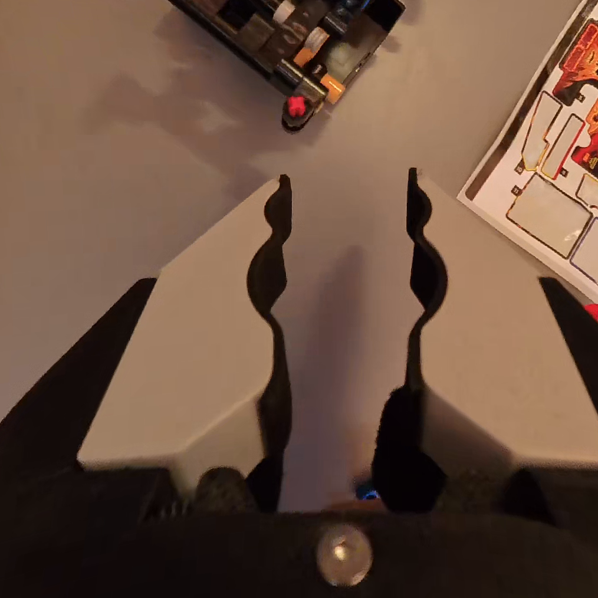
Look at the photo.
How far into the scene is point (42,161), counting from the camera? 6.8 inches
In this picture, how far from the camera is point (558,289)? 3.4 inches
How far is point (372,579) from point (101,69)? 7.2 inches
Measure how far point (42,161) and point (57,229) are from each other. 1.0 inches
